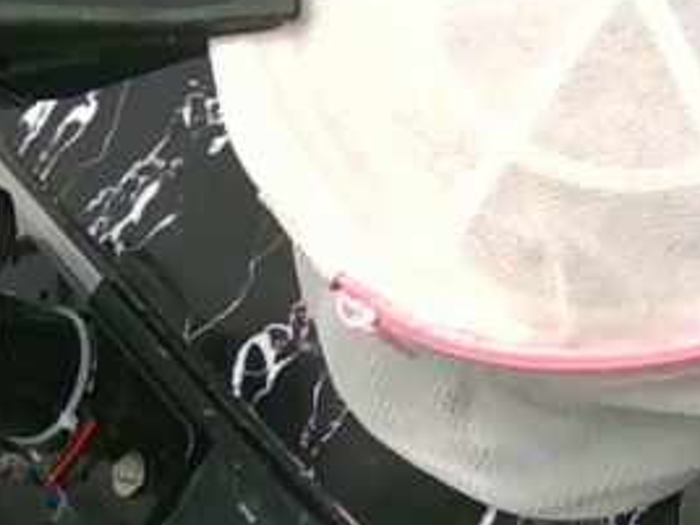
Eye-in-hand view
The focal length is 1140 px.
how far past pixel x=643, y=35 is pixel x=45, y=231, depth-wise Pixel x=45, y=231 sits 379 millimeters further back.
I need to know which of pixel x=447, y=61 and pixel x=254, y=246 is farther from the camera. My answer is pixel x=254, y=246.
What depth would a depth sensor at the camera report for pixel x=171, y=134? The depth is 555 millimeters.
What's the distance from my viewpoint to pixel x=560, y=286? Looks like 222 millimeters.
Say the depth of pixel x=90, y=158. Estimated at 597 millimeters.
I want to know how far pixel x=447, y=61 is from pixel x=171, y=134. Roughly 343 millimeters.
